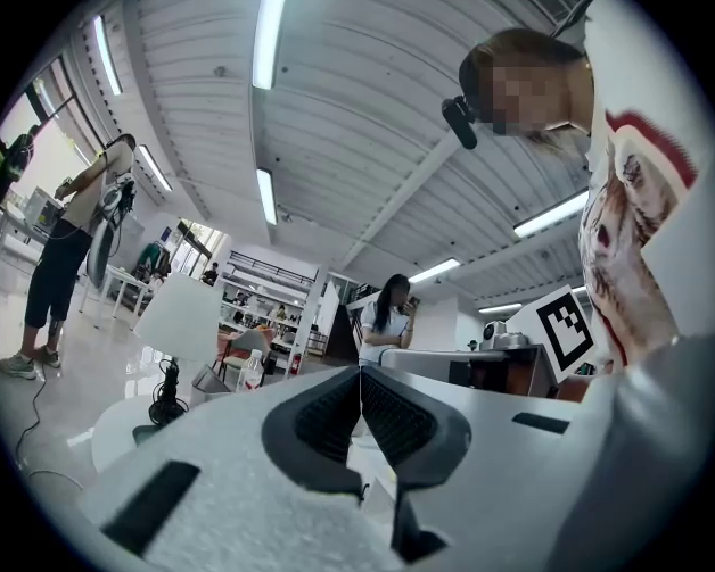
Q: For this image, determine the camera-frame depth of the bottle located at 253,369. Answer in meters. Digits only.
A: 0.46
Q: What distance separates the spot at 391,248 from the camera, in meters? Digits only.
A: 3.31
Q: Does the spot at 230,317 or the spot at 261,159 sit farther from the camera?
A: spot at 230,317
